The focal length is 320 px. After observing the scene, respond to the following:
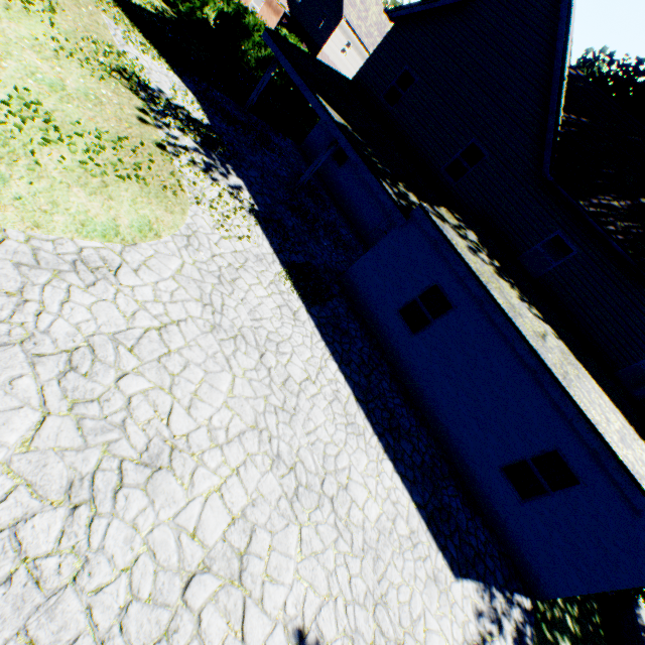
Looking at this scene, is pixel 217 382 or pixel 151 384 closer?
pixel 151 384

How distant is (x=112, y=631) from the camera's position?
2.88m

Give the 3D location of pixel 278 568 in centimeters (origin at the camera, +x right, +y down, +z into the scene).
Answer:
(-57, 319, 417)

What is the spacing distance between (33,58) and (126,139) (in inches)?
83.2

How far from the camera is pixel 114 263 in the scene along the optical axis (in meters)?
5.11

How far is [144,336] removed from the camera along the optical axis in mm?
4754

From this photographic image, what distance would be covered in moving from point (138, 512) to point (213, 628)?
143 cm

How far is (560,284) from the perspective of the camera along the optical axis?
11602 mm

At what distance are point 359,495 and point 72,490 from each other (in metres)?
4.40

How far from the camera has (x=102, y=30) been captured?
372 inches

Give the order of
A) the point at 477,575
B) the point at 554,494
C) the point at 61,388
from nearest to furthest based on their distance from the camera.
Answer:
the point at 61,388 < the point at 477,575 < the point at 554,494

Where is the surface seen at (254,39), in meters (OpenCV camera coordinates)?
(-4.02, -16.70, 19.05)

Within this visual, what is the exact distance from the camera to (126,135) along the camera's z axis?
730 cm

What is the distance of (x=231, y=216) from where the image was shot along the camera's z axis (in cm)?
846

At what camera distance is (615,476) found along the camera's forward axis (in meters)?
7.08

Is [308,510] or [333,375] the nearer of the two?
[308,510]

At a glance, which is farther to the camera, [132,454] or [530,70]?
[530,70]

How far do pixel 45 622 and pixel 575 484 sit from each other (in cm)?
966

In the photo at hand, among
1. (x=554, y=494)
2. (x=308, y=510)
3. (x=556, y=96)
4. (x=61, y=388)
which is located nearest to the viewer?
(x=61, y=388)

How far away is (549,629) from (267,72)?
66.2ft

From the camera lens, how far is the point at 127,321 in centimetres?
469

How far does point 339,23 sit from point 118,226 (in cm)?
4114

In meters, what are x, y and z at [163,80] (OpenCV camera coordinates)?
(-5.14, -7.86, 10.45)
